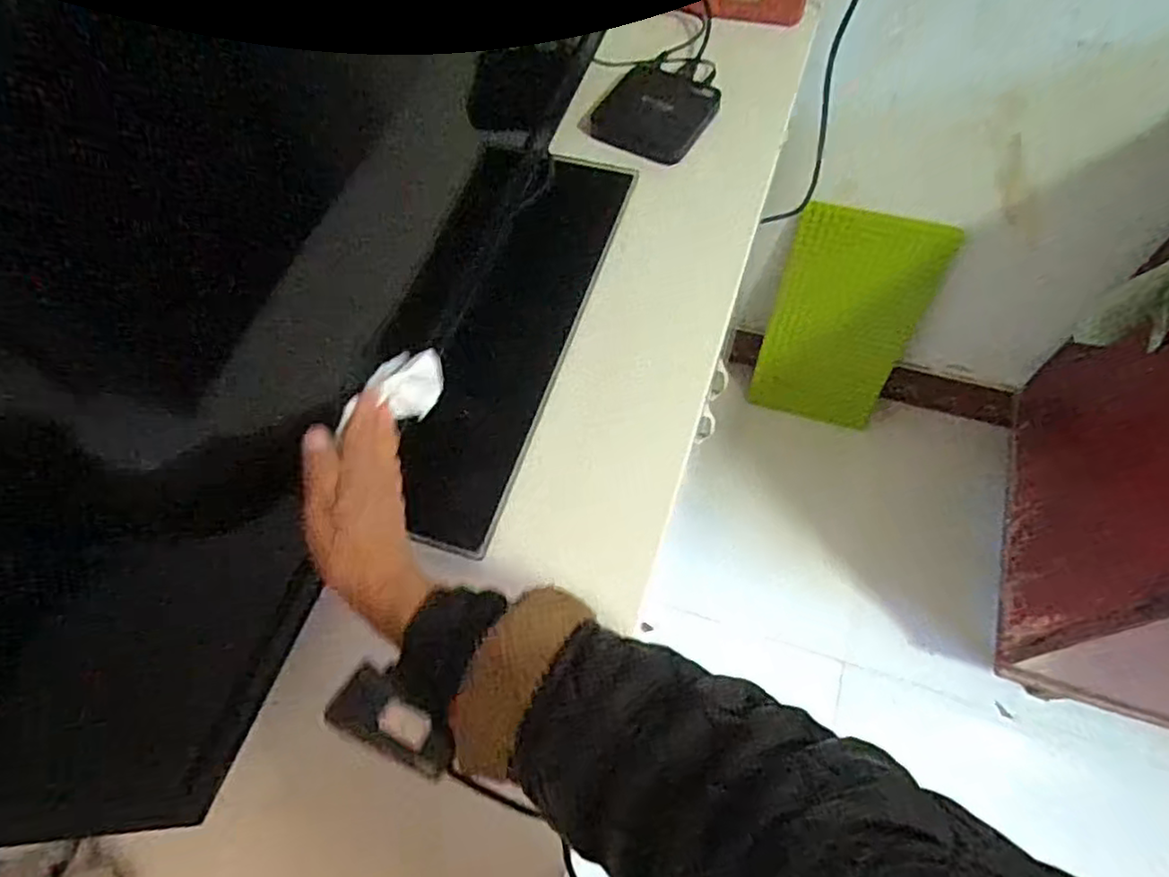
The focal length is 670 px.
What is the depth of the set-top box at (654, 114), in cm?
70.9
